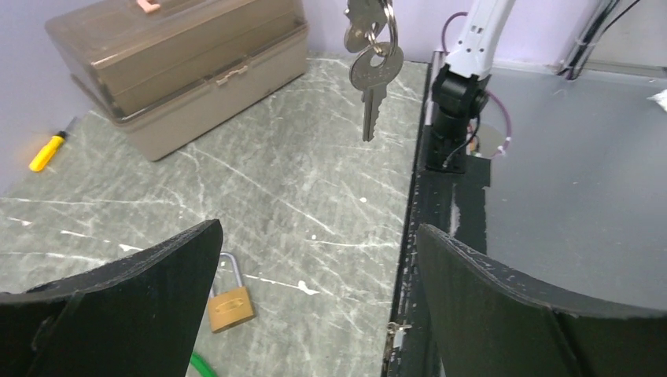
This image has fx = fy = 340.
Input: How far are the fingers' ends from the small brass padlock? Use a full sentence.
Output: The distance from the fingertips to the small brass padlock is 0.363 meters.
